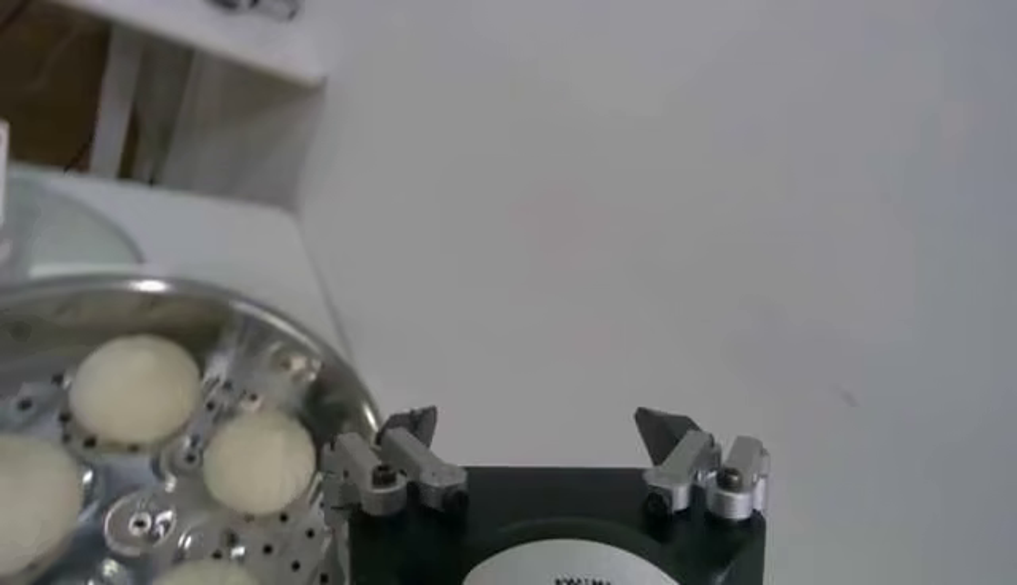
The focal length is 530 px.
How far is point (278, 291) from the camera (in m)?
0.74
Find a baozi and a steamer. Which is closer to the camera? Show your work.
Baozi: pixel (259, 460), depth: about 36.7 cm
Steamer: pixel (285, 320), depth: about 41.5 cm
Comparison: 36.7 < 41.5
Closer: baozi
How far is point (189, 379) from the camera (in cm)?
37.6
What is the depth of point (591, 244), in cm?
42.5
